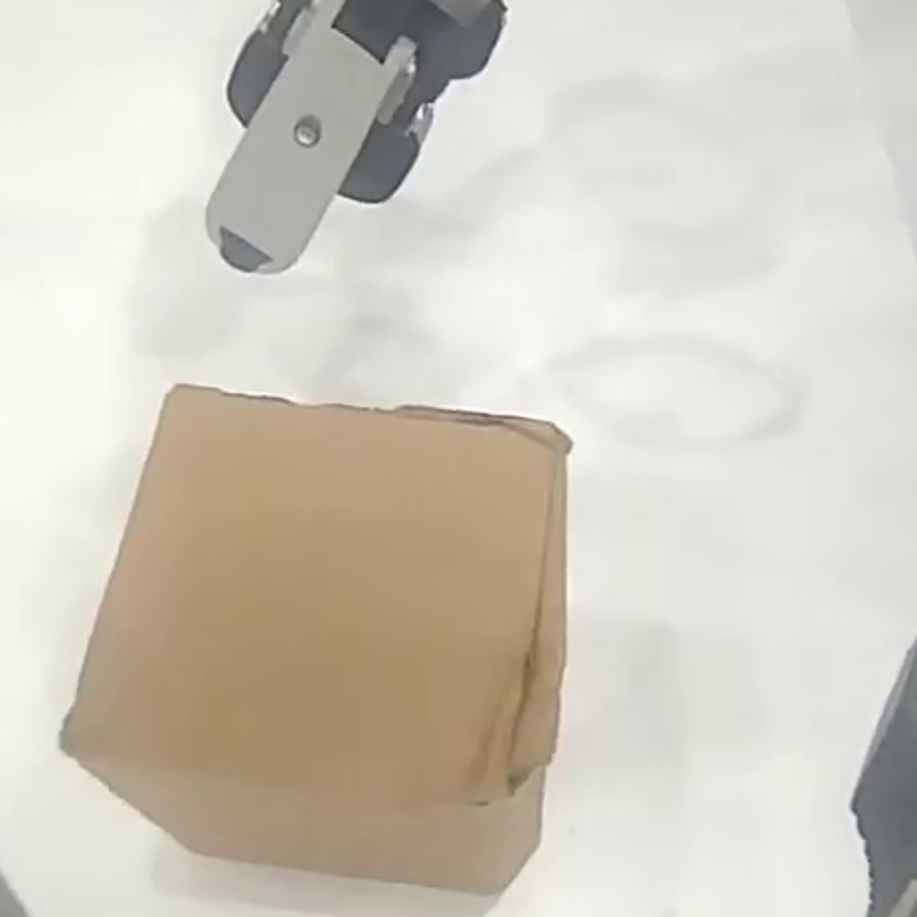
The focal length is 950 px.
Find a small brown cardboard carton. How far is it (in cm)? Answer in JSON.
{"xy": [325, 657], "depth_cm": 16.5}
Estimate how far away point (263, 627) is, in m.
0.167
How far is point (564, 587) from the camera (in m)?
0.173
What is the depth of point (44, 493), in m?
0.286
